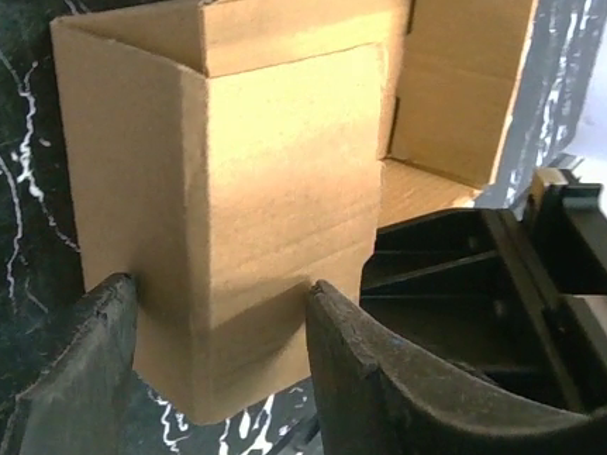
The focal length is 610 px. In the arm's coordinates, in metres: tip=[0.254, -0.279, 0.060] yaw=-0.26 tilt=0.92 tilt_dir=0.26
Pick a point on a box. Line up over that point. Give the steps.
Box: pixel (286, 106)
Spot straight below the gripper: (218, 289)
Offset right in the image ≈ 0.003 m
Offset up in the image ≈ 0.048 m
Image right, in the arm's axes = (cos(yaw), sin(yaw)) = (cos(-0.26), sin(-0.26)) = (0.966, -0.257)
Image up, in the arm's axes = (-sin(yaw), cos(yaw)) = (0.257, 0.966)
Move = offset right × image right + offset up × image up = 0.003 × (0.966, -0.257) + 0.048 × (0.257, 0.966) = (0.015, 0.046) m
New position = tip + move = (0.254, -0.279) + (0.015, 0.046) = (0.269, -0.233) m
Distance to move = √(0.015² + 0.046²) = 0.048 m
Lined up before the move (within 0.02 m)? 0.048 ≥ 0.02, so no
